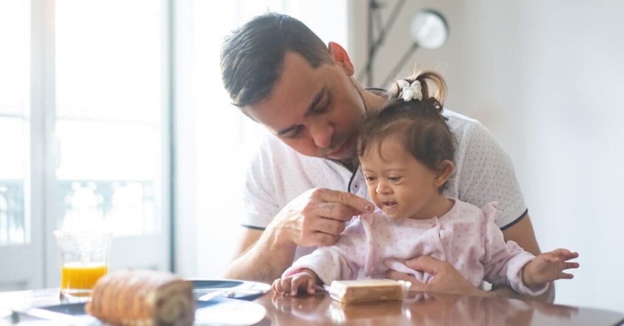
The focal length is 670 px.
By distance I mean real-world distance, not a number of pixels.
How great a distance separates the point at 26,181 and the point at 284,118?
5.49 feet

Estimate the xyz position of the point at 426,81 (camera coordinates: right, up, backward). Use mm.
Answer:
(268, 190, -1579)

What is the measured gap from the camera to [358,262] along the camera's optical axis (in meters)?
1.38

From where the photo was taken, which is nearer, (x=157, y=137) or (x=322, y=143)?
(x=322, y=143)

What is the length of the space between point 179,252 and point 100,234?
8.01ft

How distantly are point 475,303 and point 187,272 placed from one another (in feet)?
8.52

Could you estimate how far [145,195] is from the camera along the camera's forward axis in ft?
11.0

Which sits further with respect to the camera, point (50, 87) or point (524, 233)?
point (50, 87)

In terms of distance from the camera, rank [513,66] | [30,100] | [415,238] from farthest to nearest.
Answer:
[513,66] > [30,100] > [415,238]

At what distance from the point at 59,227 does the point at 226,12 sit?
129cm

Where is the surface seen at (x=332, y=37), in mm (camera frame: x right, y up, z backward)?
(91, 561, -3002)

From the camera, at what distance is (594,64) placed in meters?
2.90

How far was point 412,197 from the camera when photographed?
53.1 inches

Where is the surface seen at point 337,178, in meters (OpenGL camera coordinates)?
(0.07, -0.04, -1.75)

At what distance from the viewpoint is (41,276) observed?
2789 mm

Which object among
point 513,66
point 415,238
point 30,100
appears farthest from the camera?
point 513,66

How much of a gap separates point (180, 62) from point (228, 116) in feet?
1.38

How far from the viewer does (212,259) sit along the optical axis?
3332mm

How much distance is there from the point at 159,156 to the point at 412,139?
2254 mm

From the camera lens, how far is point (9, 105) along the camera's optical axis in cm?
271

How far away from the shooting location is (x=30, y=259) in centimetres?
275

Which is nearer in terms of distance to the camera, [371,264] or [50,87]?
[371,264]

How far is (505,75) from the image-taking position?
332cm
